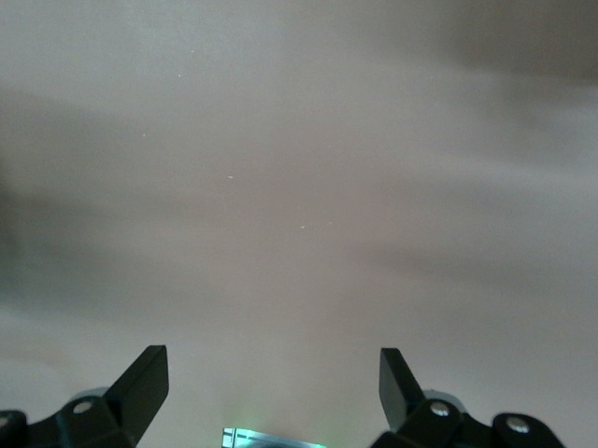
Q: Depth reading at point (171, 152)?
[a] 94.9 cm [b] 179.7 cm [c] 50.2 cm [d] 26.5 cm
A: [c] 50.2 cm
Q: camera to point (550, 407) distance pls
[a] 58.5 cm [b] 90.1 cm
A: [a] 58.5 cm
Q: Tell me the distance from the camera to point (580, 237).
[a] 48.5 cm [b] 11.5 cm [c] 5.6 cm [d] 23.6 cm
A: [a] 48.5 cm
